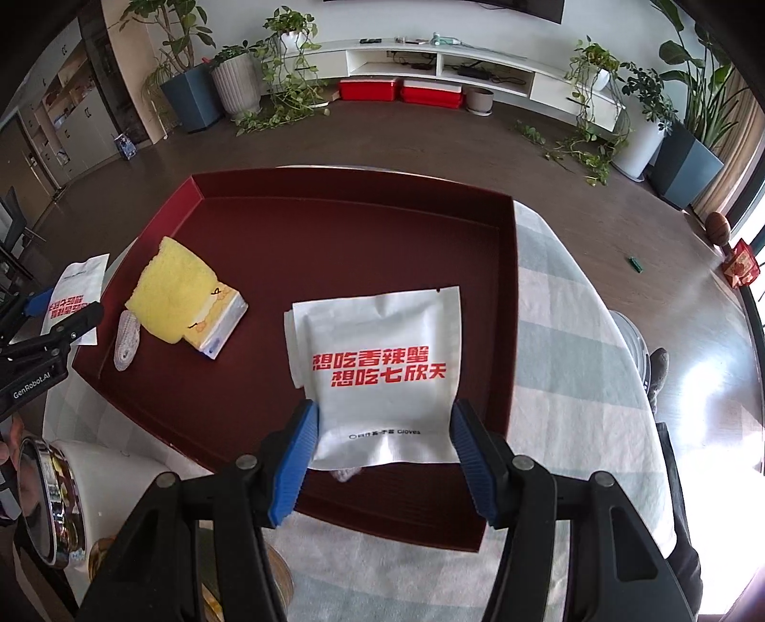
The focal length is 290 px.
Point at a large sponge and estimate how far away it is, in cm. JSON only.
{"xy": [173, 288], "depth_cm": 16.6}
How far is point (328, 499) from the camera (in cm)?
15.6
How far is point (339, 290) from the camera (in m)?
0.218
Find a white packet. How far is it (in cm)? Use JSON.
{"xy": [378, 361], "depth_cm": 12.7}
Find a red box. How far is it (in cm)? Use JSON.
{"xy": [415, 91], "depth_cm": 124.5}
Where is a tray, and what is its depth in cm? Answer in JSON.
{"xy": [288, 236], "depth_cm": 24.7}
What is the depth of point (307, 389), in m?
0.128
